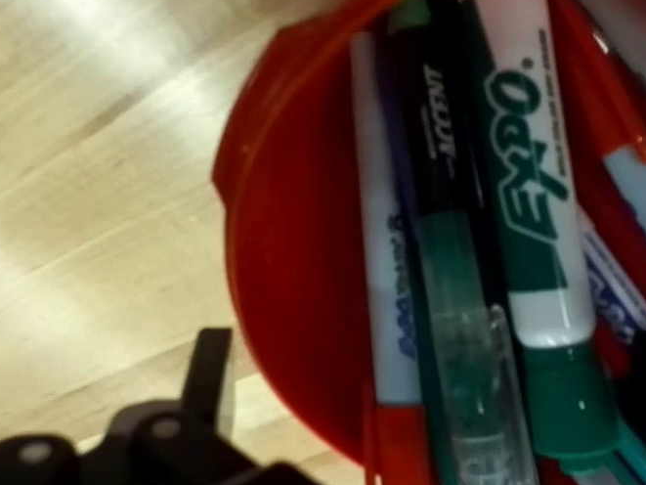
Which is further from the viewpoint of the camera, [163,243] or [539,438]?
[163,243]

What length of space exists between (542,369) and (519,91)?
0.176 feet

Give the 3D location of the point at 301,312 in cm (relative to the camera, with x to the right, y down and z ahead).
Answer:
(-0.5, 1.6, 16.4)

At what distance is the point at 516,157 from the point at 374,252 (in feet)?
0.118

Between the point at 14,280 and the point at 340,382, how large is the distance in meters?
0.135

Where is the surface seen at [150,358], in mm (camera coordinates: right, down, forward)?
(-65, 43, 264)

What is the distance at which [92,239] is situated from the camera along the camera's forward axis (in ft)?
0.757

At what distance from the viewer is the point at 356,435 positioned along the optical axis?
0.163 m

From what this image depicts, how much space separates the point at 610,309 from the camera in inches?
6.05

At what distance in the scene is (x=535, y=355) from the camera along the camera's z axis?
141mm

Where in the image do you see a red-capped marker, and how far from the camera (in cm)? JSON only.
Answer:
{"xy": [391, 315], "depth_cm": 15.4}

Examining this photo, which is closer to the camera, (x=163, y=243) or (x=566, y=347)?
(x=566, y=347)

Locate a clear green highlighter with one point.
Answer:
[464,345]

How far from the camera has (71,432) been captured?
0.293m

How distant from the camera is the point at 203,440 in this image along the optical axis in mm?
109

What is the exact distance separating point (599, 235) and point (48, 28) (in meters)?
0.146

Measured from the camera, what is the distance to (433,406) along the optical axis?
15.0 cm

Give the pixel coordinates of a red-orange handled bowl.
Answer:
(298, 277)

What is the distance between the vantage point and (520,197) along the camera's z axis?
0.139 m

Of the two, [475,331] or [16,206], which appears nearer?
[475,331]
